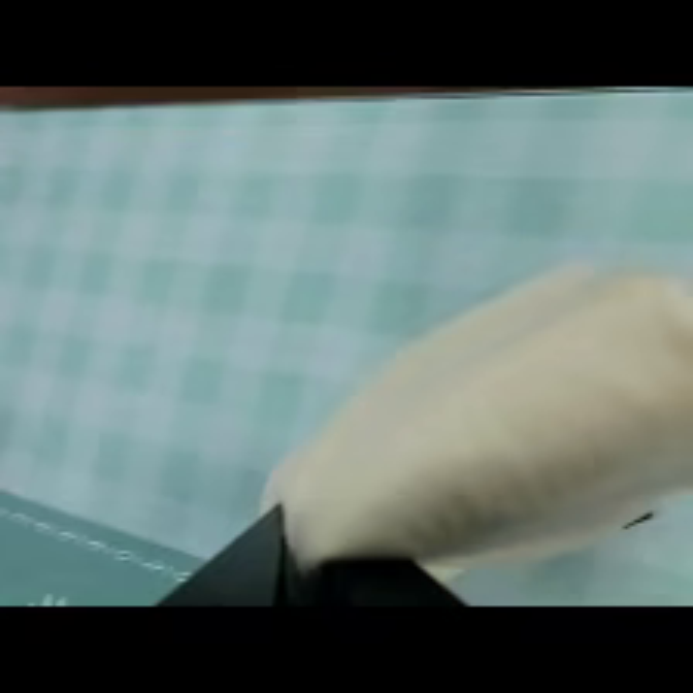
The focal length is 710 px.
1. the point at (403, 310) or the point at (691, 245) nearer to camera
The point at (691, 245)
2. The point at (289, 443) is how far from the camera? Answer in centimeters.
55.0 centimeters
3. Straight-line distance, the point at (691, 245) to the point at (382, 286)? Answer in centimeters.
19.8 centimeters
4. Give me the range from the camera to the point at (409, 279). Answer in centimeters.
51.0 centimeters
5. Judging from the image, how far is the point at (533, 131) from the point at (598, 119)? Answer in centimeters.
4.0 centimeters
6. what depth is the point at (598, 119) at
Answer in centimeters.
46.2 centimeters
